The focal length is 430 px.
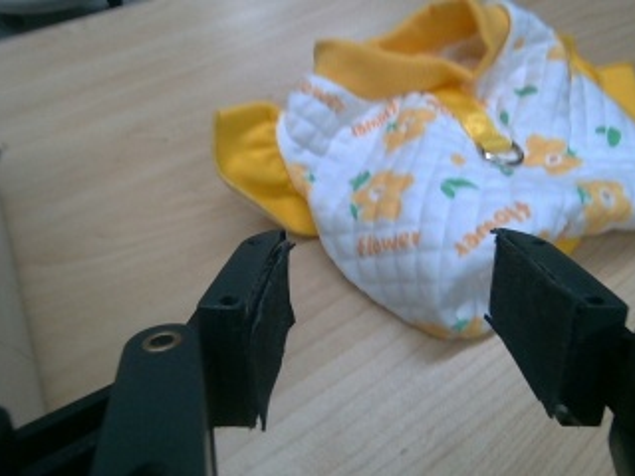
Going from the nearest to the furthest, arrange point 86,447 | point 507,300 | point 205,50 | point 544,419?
point 86,447 → point 507,300 → point 544,419 → point 205,50

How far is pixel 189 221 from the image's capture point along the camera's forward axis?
23.0 centimetres

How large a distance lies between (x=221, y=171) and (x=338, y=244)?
2.46 inches

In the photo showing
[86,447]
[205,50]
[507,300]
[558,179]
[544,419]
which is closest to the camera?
[86,447]

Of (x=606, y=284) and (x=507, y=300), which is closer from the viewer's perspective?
(x=507, y=300)

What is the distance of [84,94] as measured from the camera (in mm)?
304

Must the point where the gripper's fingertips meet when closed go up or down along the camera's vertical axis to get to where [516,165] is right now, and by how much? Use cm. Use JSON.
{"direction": "up", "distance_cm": 4.2}

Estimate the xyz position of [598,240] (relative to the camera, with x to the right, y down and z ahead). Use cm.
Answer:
(13.9, 0.1, 20.3)

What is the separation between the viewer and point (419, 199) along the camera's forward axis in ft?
0.563

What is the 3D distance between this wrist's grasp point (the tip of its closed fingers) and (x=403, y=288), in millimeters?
67

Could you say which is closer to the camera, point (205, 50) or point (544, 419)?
point (544, 419)

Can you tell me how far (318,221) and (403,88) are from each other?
86 millimetres

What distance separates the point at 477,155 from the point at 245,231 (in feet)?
0.390

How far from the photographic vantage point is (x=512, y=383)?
167 mm

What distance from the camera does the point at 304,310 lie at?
0.637 feet

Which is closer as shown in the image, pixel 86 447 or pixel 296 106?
pixel 86 447

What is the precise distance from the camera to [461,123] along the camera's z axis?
8.28 inches

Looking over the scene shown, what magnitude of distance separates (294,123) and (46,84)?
211mm

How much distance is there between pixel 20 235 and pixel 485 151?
23.9 centimetres

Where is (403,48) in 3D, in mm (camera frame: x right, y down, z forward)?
(49, -106, 238)

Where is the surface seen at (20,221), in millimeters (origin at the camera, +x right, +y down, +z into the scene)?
(-157, -9, 239)

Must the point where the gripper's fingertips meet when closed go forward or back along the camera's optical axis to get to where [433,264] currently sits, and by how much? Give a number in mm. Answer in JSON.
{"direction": "forward", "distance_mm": 51}

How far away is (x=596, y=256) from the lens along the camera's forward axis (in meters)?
0.198

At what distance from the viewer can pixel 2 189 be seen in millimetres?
254

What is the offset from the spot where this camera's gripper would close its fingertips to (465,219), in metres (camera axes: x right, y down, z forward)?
(0.039, -0.015, 0.049)

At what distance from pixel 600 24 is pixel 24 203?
0.415 meters

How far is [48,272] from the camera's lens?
21.7cm
